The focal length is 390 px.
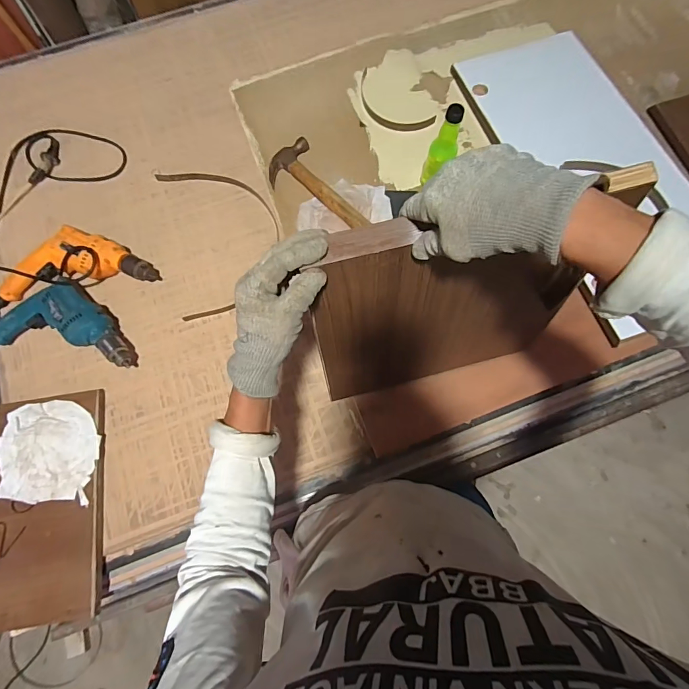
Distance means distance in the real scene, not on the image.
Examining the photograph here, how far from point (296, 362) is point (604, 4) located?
1.19 m

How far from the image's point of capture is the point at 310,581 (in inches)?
15.06

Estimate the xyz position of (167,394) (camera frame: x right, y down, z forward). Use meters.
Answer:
(-0.348, 0.098, 0.755)

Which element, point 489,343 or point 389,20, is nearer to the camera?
point 489,343

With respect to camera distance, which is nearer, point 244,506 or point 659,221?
point 659,221

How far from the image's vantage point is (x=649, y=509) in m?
1.28

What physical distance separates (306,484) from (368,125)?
0.81 metres

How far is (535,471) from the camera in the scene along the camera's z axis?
132.7cm

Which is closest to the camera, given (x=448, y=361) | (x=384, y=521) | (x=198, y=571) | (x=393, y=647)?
(x=393, y=647)

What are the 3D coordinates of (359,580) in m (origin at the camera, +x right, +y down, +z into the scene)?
(0.012, 0.203, 0.341)

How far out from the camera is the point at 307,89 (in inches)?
36.97

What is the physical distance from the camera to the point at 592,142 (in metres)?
0.92

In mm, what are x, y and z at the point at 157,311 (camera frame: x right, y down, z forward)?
(-390, -68, 798)

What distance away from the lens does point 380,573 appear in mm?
343

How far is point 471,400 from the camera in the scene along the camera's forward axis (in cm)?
74.5

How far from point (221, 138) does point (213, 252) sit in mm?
292

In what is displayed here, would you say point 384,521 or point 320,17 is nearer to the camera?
point 384,521

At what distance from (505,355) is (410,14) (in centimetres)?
94.5

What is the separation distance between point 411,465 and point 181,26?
1211 millimetres

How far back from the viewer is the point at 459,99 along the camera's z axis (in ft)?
3.06

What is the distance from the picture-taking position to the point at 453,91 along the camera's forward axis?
3.076ft

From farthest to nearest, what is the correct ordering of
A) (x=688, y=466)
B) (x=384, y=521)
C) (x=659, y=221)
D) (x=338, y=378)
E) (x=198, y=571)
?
(x=688, y=466)
(x=338, y=378)
(x=384, y=521)
(x=198, y=571)
(x=659, y=221)

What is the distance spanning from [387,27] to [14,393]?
1.23 metres
